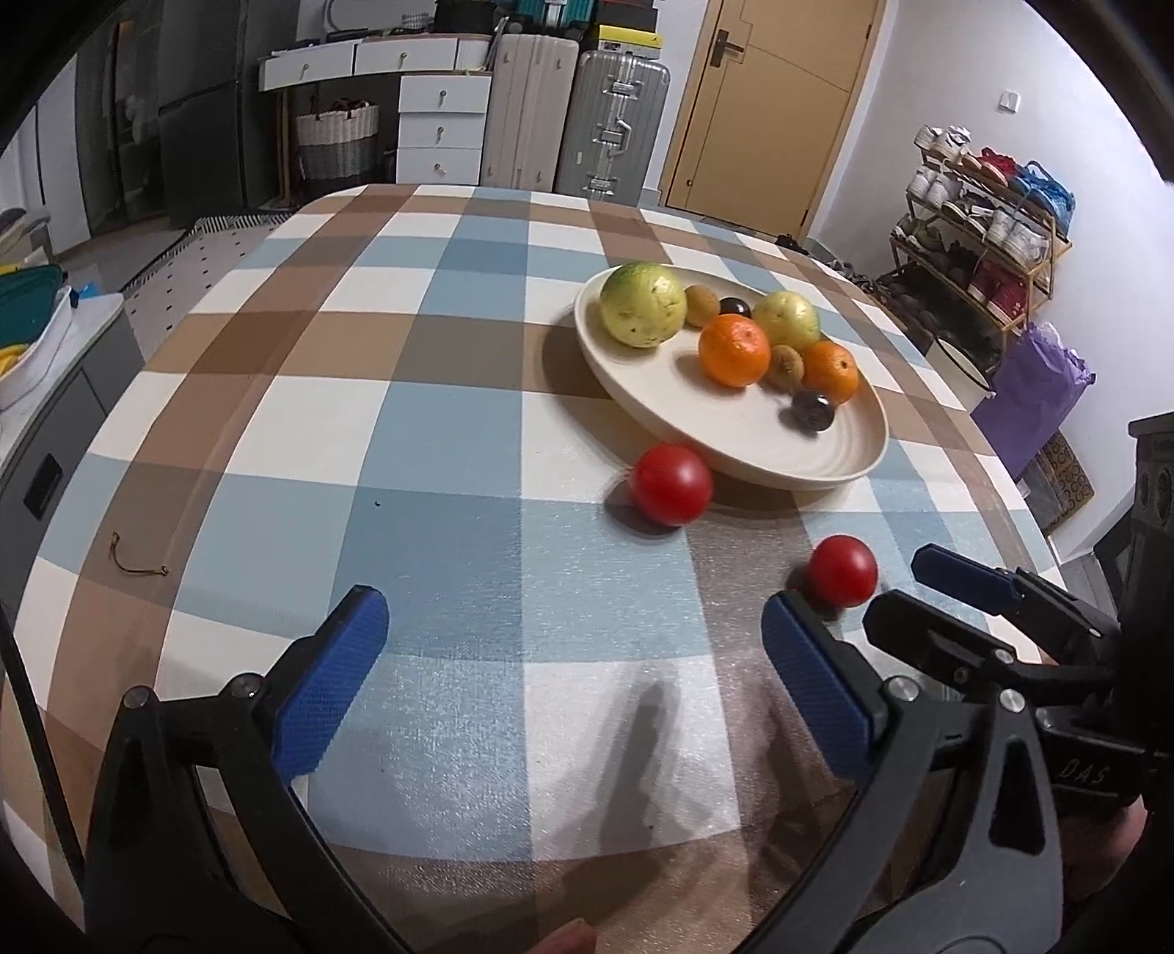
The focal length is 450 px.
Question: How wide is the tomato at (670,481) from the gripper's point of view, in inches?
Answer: My estimate is 1.2 in.

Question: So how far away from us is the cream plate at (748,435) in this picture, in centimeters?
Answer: Maybe 22.3 cm.

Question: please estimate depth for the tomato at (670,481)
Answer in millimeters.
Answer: Maybe 161 mm.

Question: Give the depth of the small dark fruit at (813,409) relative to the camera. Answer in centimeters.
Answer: 22.3 cm.

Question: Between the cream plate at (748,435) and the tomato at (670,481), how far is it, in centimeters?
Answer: Approximately 8.5 cm.

